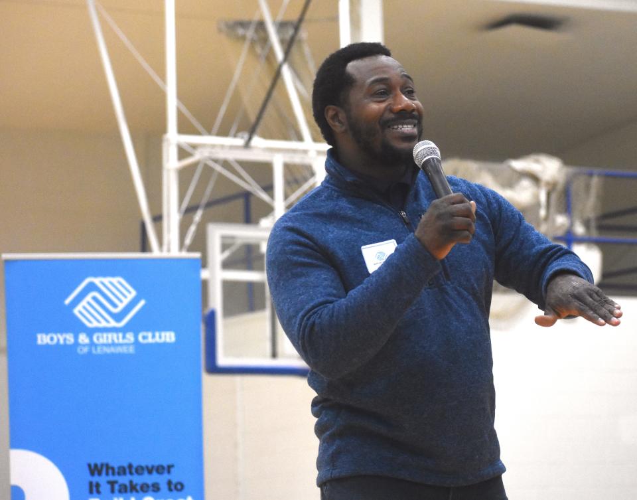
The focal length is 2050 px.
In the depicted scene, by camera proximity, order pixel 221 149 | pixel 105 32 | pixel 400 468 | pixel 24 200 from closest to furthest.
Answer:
1. pixel 400 468
2. pixel 221 149
3. pixel 105 32
4. pixel 24 200

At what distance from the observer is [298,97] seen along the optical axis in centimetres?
1504

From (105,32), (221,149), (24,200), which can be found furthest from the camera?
(24,200)

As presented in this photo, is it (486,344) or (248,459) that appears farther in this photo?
(248,459)

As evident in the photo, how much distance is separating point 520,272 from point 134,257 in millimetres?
6680

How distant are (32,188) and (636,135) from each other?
22.3 ft

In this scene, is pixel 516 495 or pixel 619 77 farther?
pixel 619 77

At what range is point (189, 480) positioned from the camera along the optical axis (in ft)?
32.4

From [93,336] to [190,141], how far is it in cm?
332

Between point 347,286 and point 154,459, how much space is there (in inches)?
257

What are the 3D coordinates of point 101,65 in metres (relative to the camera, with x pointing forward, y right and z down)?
(19.05, -2.02, -1.72)

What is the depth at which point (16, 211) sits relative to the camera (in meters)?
21.9

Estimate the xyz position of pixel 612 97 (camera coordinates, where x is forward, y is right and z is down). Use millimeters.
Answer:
(21750, 3127, -1621)

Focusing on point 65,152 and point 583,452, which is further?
point 65,152

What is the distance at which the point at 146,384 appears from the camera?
1004cm

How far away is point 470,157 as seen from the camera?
2550cm

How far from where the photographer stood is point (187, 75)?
19.8m

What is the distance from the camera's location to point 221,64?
19.3 m

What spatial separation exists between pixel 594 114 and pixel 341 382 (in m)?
19.8

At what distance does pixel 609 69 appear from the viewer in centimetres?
2005

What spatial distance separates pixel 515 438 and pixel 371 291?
11.5 meters

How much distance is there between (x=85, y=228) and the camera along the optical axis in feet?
73.4

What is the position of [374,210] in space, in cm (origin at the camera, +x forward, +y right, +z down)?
(365, 10, -7)
